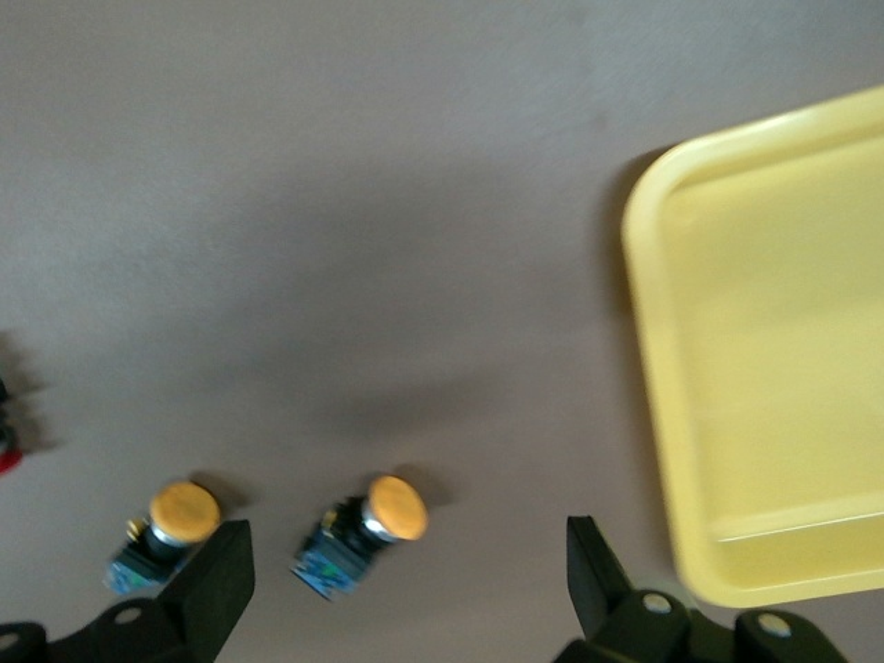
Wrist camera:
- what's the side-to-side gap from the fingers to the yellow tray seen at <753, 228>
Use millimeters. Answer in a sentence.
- Compared with the fingertips, the yellow tray seen at <753, 228> sits off to the side by 164 millimeters to the right.
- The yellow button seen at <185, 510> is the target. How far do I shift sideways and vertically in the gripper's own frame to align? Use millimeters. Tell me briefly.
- Go 140 millimeters to the left and 61 millimeters down.
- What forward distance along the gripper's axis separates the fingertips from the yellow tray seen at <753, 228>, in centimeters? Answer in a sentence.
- Depth-wise, along the approach, the yellow tray seen at <753, 228> lies in front of the fingers by 10.9 centimeters.
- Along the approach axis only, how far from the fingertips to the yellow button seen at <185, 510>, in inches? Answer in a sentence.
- The remaining forward travel before the fingers are even with the yellow button seen at <185, 510> is 5.6 inches.
